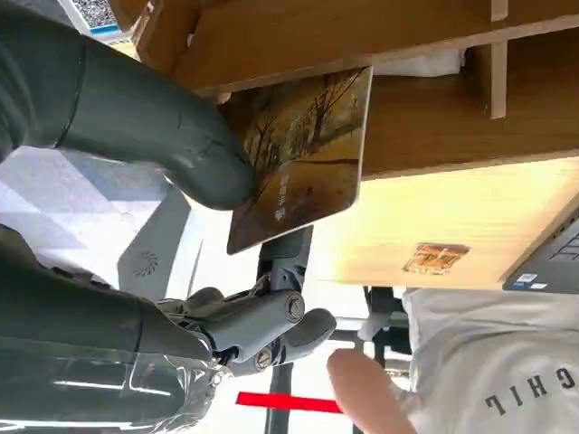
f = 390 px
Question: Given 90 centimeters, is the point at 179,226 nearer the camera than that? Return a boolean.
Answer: false

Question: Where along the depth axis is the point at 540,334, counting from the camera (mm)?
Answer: about 742 millimeters

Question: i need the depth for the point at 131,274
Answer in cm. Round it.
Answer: about 132 centimeters

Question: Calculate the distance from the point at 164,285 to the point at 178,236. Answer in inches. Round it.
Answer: about 8 inches

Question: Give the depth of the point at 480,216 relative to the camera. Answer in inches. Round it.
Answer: about 16 inches

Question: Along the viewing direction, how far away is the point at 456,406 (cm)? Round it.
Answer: about 70 centimeters

